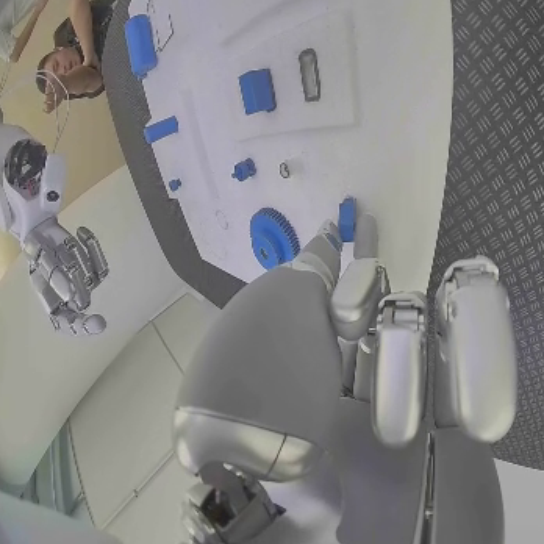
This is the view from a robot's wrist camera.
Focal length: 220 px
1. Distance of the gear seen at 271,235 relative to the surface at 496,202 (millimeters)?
About 172 millimeters.
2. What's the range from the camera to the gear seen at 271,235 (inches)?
About 7.7 inches.
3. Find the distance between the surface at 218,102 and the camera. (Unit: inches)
About 6.6 inches.
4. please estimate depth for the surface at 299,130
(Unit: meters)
About 0.130 meters.
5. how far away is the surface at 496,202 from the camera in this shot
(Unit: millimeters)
About 66 millimeters.
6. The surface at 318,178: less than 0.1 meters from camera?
No.
